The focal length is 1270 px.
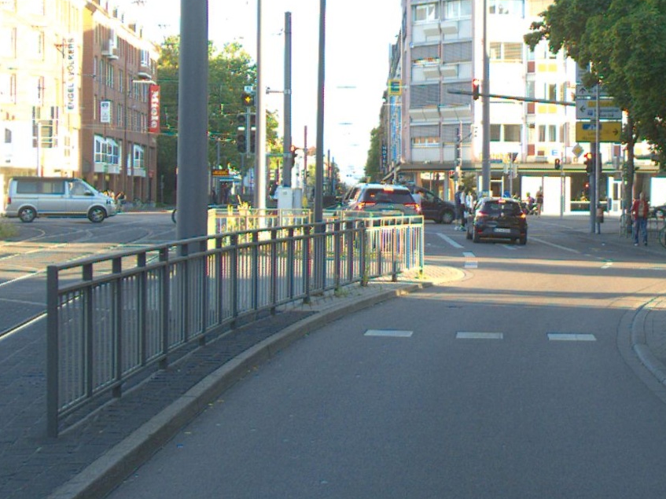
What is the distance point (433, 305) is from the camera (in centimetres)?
1734

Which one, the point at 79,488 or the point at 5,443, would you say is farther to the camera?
the point at 5,443

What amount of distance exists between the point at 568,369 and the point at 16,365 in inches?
189

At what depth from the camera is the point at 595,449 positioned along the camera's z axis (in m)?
7.84

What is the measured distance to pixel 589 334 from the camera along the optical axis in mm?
13972

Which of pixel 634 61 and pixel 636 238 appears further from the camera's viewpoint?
pixel 636 238

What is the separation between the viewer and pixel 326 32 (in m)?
17.0

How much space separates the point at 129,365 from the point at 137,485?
2201 mm

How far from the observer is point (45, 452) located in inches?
283

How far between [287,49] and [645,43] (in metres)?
11.3

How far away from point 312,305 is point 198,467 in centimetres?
858

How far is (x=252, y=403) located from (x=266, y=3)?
2169 centimetres

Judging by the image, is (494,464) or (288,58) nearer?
(494,464)

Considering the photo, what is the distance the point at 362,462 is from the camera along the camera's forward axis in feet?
24.4

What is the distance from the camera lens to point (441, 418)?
891cm

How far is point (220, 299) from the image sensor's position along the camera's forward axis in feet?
40.2

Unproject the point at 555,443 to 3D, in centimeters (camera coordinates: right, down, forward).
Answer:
(142, 118, 808)

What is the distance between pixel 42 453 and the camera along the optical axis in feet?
23.7

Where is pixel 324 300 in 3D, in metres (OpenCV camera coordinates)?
(-0.10, 0.63, 16.51)

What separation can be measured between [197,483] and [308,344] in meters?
6.05

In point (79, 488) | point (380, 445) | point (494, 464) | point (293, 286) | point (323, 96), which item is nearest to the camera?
point (79, 488)

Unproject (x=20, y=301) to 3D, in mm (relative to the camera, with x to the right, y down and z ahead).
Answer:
(-4038, 633, 16889)

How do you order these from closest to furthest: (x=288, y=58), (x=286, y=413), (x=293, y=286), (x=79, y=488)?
(x=79, y=488) → (x=286, y=413) → (x=293, y=286) → (x=288, y=58)
